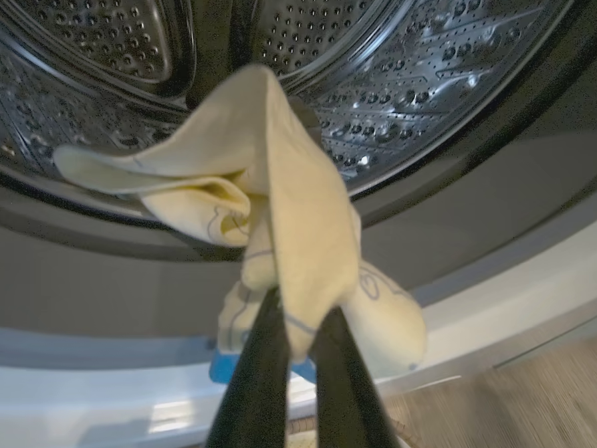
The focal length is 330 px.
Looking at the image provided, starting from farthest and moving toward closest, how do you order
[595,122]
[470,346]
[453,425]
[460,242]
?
1. [453,425]
2. [470,346]
3. [460,242]
4. [595,122]

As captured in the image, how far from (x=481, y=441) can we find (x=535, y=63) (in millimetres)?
530

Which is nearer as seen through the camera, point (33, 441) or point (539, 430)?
point (33, 441)

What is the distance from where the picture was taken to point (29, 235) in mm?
160

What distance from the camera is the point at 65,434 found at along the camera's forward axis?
16.6 centimetres

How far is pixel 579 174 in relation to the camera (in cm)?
11.9

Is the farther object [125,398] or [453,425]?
[453,425]

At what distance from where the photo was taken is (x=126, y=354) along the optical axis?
5.89 inches

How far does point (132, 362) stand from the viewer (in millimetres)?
149

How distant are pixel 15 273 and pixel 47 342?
0.119 feet

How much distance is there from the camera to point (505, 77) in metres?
0.147

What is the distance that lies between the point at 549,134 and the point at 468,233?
0.172ft

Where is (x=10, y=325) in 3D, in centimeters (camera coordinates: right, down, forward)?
(-11.5, 4.1, 12.9)

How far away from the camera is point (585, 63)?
118 millimetres

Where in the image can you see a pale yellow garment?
(277, 206)

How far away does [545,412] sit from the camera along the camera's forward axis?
0.505 meters

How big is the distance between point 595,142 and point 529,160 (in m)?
0.024

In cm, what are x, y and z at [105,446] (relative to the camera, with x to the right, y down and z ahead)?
(-11.3, 13.1, 19.1)
